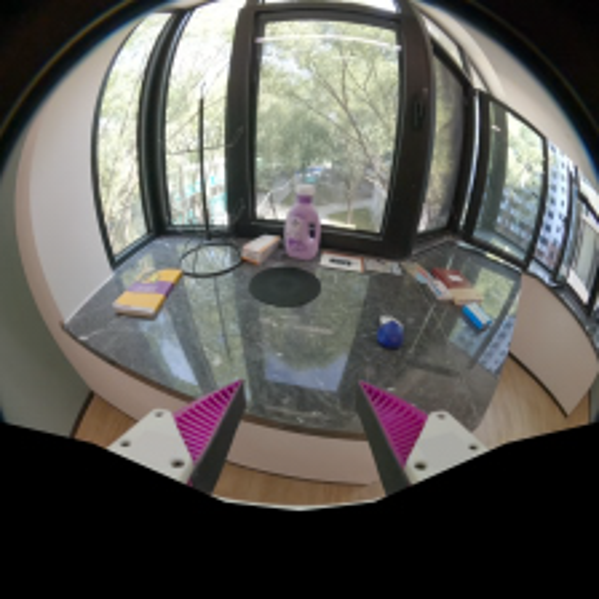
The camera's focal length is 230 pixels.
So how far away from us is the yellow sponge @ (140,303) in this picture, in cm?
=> Roughly 57.8 centimetres.
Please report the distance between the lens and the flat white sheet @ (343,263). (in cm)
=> The camera is 85.7 centimetres from the flat white sheet @ (343,263).
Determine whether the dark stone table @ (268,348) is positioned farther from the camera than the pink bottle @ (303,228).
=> nope
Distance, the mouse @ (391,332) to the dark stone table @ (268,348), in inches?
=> Roughly 11.4 inches in a straight line.
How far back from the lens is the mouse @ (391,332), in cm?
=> Looks like 52.2 centimetres.
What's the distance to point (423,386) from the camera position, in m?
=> 0.441 metres, roughly.
